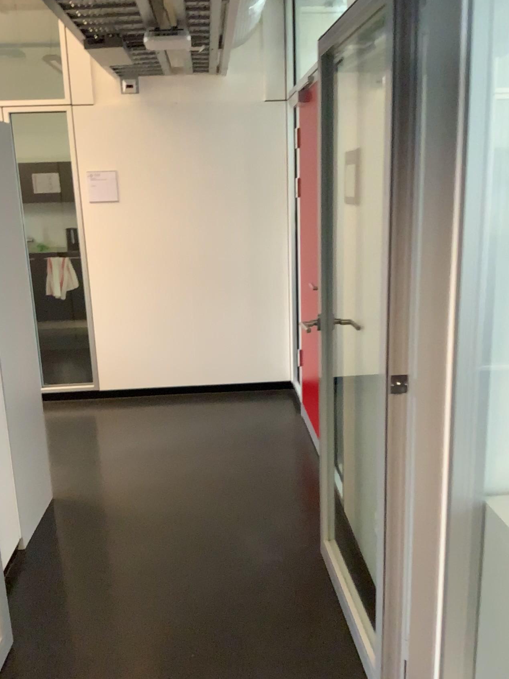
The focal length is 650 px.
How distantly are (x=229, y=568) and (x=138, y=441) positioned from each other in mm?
1555

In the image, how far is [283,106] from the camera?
15.2 ft

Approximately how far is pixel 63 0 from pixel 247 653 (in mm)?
2535

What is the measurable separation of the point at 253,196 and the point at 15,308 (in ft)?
7.70

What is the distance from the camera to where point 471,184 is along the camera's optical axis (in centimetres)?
148

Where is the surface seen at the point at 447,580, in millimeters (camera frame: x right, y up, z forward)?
(523, -655, 1760)

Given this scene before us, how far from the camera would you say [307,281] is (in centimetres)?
399

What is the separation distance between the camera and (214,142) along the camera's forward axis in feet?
15.1

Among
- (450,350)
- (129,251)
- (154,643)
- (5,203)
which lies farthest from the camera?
(129,251)

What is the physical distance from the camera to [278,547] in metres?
2.88

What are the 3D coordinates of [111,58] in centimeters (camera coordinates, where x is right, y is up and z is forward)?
(-76, 151, 344)

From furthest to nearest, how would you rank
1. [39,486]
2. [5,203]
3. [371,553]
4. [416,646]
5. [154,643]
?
[39,486], [5,203], [371,553], [154,643], [416,646]

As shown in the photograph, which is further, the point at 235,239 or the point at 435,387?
the point at 235,239

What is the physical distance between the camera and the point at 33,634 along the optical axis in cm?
237

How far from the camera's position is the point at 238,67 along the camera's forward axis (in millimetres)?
4498

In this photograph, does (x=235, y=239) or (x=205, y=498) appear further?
(x=235, y=239)

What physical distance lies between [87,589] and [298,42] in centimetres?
374

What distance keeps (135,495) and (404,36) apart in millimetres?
2591

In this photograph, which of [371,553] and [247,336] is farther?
[247,336]

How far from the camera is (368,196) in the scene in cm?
235

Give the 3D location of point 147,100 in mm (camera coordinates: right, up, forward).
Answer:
(-749, 1682, 4525)

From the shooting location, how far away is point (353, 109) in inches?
92.0

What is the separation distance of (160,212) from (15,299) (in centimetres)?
203
